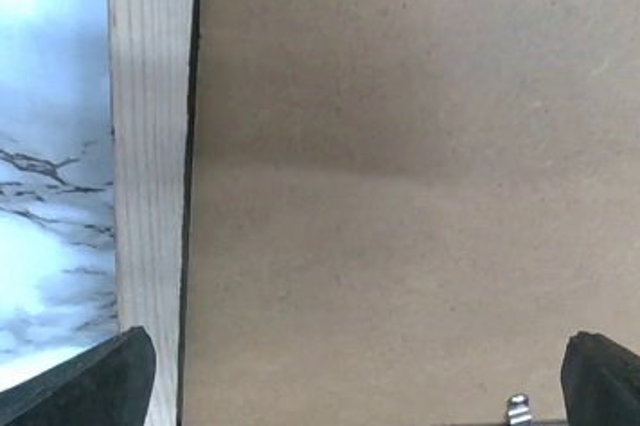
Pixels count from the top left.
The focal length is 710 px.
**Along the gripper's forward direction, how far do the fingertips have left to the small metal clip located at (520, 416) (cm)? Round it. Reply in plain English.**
In the pointing direction, the distance still to close between the jaws and the small metal clip located at (520, 416) is 4 cm.

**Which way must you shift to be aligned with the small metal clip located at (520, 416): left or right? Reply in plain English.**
Measured against the claw, the small metal clip located at (520, 416) lies right.

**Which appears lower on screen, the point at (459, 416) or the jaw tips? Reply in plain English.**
In the photo, the point at (459, 416) appears lower than the jaw tips.

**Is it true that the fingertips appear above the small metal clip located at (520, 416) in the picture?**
Yes.

